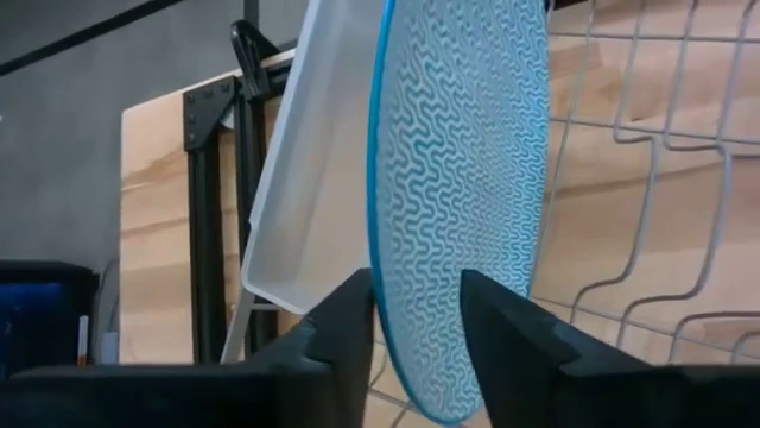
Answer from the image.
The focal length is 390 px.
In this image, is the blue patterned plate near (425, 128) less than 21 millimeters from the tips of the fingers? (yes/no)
no
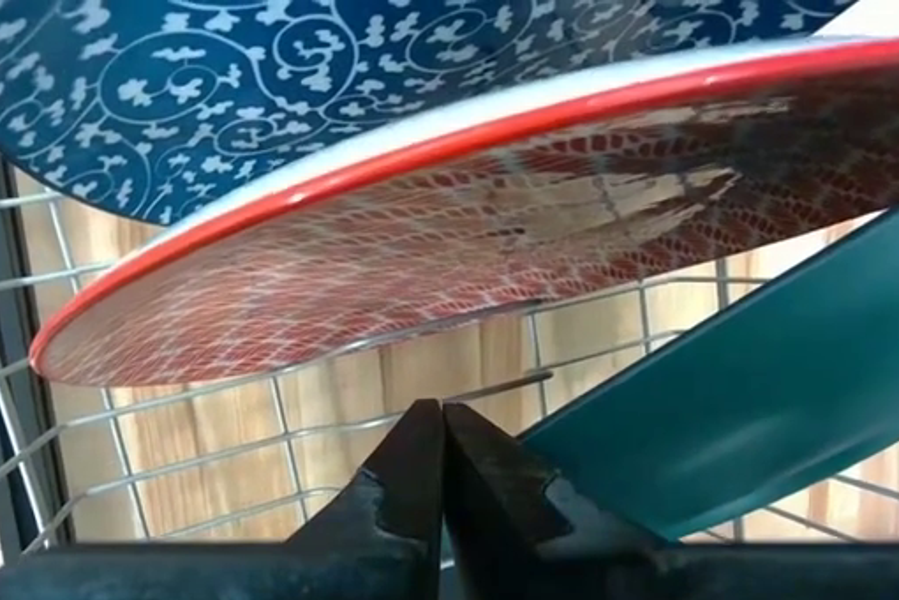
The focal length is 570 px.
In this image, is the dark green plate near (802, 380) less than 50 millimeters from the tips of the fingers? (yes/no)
no
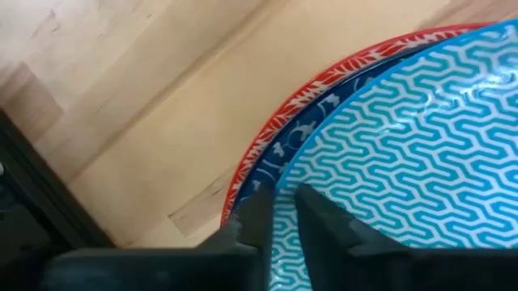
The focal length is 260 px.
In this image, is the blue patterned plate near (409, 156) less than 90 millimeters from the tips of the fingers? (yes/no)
yes
